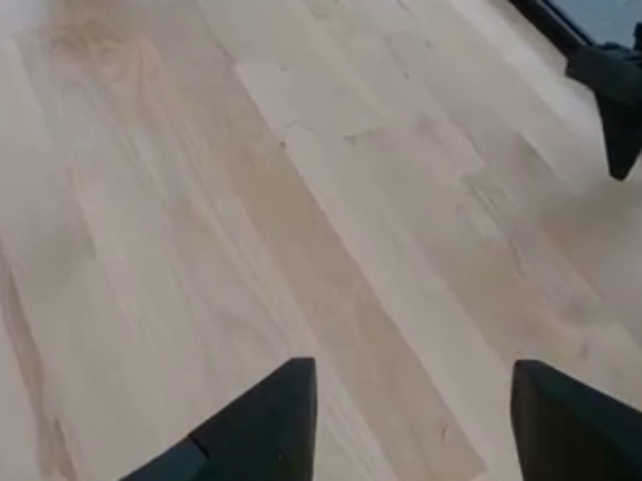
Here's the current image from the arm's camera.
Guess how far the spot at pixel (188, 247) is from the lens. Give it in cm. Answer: 38.8 centimeters
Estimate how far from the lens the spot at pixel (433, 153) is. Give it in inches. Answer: 18.6 inches
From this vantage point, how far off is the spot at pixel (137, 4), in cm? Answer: 53.0 centimeters
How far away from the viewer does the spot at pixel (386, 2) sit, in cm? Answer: 59.0 centimeters
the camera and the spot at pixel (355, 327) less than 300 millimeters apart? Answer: no
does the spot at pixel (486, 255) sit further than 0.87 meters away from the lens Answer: no
